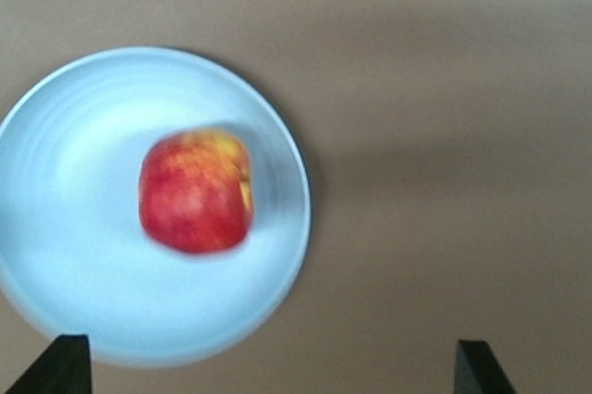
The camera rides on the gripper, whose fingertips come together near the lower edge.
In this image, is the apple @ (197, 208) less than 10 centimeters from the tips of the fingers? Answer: no
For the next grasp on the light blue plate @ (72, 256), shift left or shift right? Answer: left
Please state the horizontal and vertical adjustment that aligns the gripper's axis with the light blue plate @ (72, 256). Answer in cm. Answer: left: 14.6, down: 3.2
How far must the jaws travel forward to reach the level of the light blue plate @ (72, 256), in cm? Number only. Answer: 23.3
